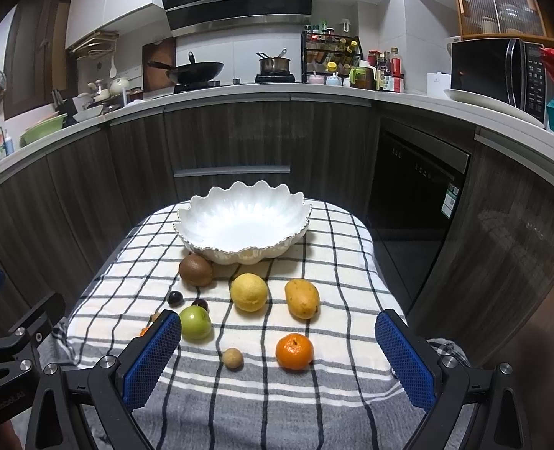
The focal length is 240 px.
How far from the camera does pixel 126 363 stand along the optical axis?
0.197 feet

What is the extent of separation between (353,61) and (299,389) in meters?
1.520

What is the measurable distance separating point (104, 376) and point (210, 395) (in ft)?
0.760

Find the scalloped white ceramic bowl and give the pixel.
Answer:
[242,227]

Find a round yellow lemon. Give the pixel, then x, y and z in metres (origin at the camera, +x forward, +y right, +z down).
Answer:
(249, 291), at (0.319, -0.038, 0.093)

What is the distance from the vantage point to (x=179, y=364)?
0.255m

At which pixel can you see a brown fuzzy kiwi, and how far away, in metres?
(196, 270), 0.367 metres

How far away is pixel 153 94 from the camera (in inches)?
52.21

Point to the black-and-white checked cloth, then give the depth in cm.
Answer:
[336, 270], 42.0 cm

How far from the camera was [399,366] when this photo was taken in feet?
0.243

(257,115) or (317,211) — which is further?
(257,115)

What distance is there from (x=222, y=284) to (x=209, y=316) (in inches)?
2.81

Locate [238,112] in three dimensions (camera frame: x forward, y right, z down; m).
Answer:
(0.950, -0.169, -0.499)

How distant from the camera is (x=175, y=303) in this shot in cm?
33.7

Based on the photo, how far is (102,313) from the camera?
31.3 centimetres

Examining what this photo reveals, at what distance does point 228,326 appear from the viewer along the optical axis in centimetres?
31.7

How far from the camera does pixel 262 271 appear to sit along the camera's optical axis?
0.423 metres

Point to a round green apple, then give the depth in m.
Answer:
[194, 323], 0.276 m

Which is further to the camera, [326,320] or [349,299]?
[349,299]

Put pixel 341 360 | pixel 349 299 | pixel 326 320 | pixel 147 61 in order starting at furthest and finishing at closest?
pixel 147 61 → pixel 349 299 → pixel 326 320 → pixel 341 360

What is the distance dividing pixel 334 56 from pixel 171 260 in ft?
4.514

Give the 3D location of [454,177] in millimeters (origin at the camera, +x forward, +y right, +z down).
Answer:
(454, 434, -126)

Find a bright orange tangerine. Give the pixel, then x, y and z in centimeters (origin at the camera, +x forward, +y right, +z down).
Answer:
[294, 351], at (24.8, 2.1, 14.7)
